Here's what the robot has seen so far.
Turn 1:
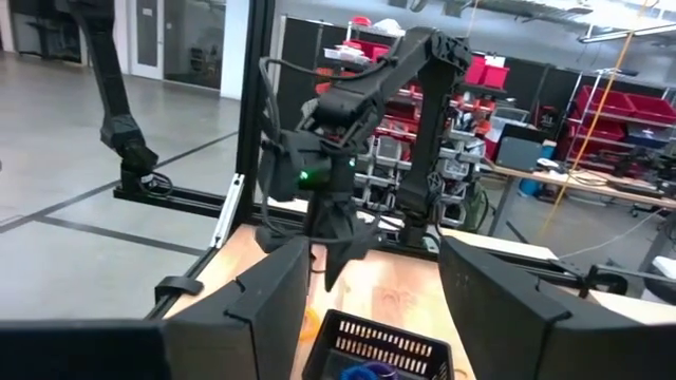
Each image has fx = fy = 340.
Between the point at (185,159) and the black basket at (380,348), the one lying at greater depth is the point at (185,159).
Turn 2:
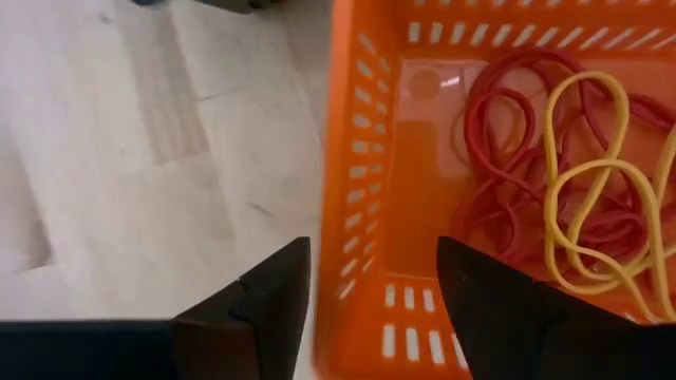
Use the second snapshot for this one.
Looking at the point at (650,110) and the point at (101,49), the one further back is the point at (101,49).
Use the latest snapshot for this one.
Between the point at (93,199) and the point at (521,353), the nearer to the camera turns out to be the point at (521,353).
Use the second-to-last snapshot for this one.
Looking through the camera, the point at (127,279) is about 1.7 metres away.
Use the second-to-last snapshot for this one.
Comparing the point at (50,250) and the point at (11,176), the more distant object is the point at (11,176).
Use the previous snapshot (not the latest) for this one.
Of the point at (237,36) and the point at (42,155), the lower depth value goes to the point at (42,155).
